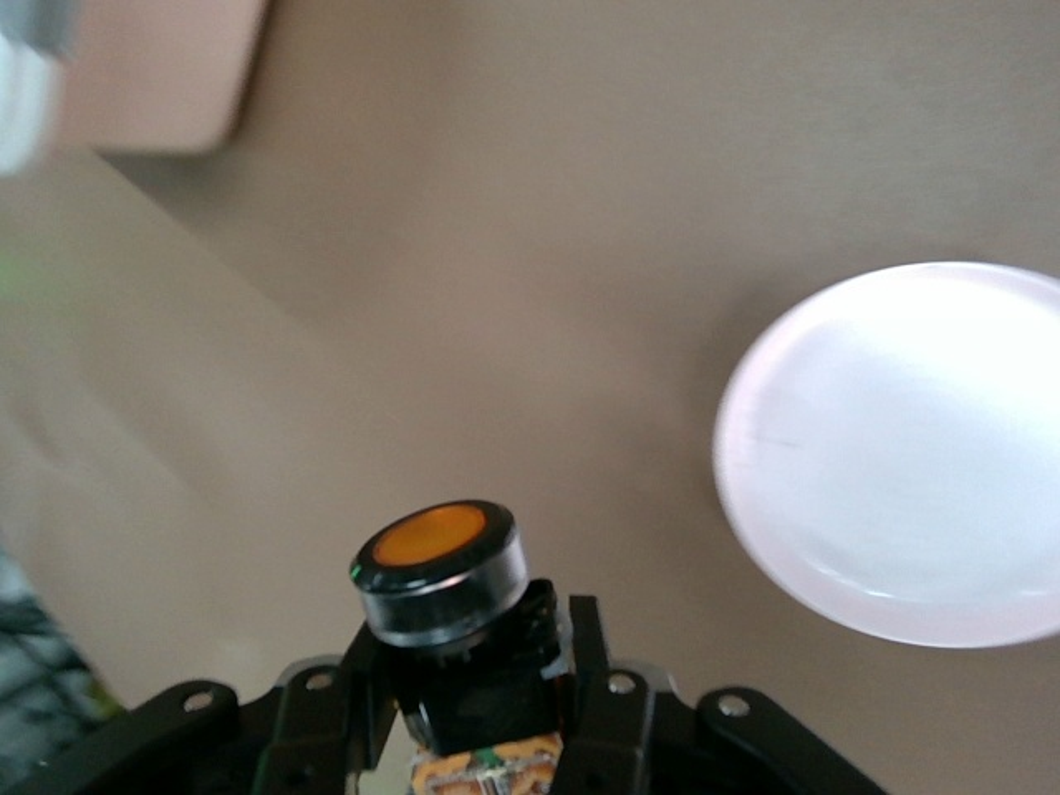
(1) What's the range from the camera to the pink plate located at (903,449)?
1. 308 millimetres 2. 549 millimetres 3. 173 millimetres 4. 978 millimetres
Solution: 1. 308 millimetres
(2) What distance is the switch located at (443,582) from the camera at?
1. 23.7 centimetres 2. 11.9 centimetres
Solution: 2. 11.9 centimetres
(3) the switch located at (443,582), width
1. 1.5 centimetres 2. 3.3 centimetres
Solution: 2. 3.3 centimetres
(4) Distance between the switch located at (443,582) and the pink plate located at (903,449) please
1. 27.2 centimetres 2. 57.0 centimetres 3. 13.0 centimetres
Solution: 1. 27.2 centimetres
